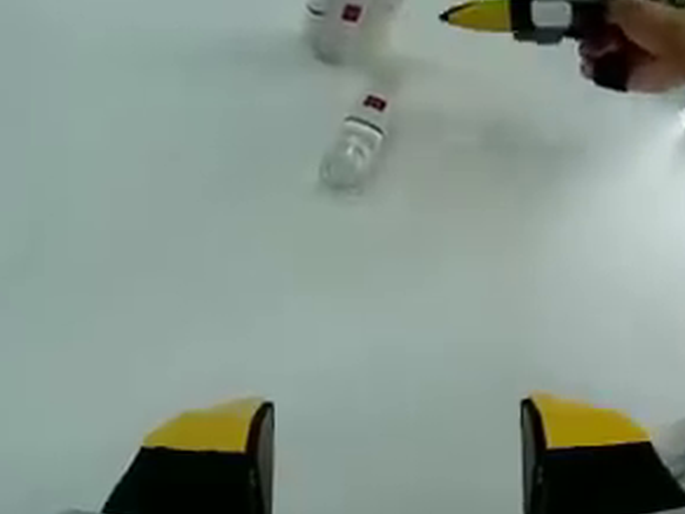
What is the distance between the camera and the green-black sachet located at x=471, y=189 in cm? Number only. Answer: Not found.
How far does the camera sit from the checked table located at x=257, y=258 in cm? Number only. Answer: Not visible.
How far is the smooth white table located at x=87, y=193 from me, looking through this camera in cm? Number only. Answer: 24.7
